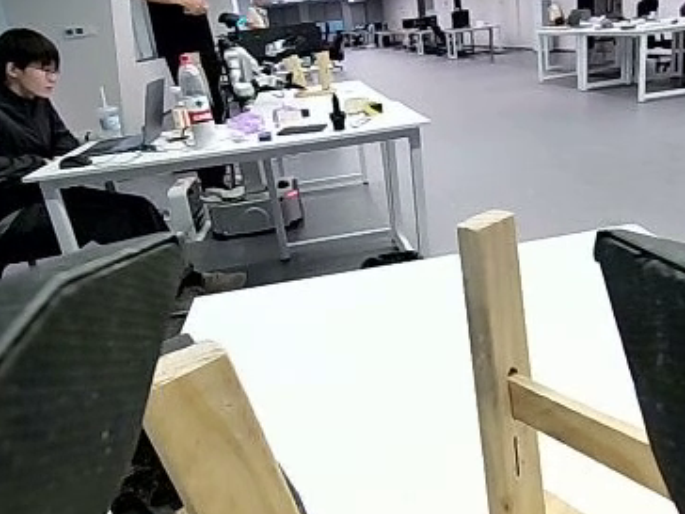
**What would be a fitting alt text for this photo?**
A robot gripper's view of a wooden frame at a white table, with a person using a laptop at a desk behind it.

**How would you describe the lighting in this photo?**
The scene is brightly and fairly evenly lit, with the white tabletop looking washed out.

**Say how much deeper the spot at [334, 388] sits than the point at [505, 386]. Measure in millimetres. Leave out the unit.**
320

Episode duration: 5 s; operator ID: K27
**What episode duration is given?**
5 s

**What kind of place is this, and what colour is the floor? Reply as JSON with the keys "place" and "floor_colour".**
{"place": "open-plan office or lab", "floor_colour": "grey"}

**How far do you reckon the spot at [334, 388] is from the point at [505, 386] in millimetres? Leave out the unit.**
340

